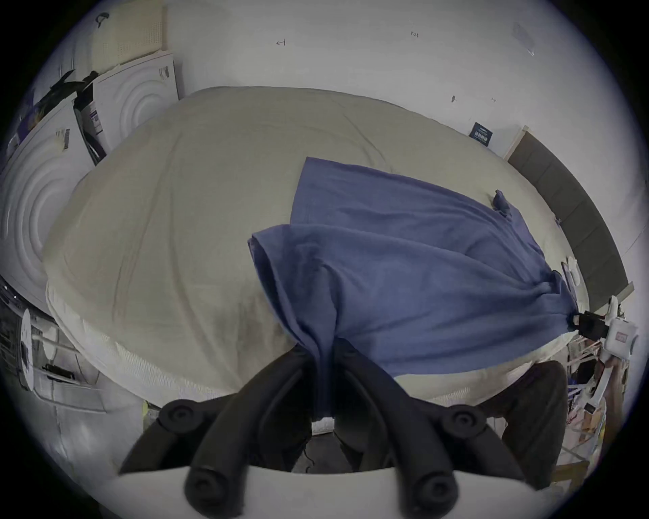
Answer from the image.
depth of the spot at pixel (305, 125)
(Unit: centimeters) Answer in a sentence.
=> The estimated depth of the spot at pixel (305, 125) from the camera is 36.8 centimetres.
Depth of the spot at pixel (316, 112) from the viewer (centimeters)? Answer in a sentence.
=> The distance from the camera to the spot at pixel (316, 112) is 43.9 centimetres.
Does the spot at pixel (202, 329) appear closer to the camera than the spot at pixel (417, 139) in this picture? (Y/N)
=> Y
